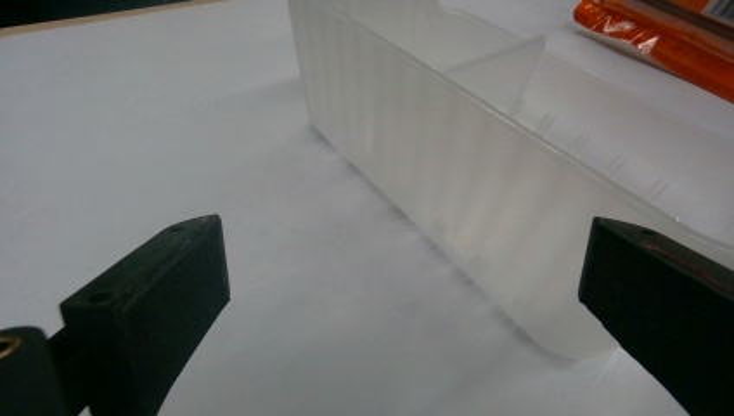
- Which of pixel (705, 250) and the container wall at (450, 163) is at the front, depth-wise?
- pixel (705, 250)
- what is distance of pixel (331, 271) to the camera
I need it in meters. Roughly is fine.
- 0.18 meters
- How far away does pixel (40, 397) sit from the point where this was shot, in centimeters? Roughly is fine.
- 5 centimeters
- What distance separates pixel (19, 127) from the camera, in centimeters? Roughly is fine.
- 24 centimeters
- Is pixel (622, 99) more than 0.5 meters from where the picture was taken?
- no
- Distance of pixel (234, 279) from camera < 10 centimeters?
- no
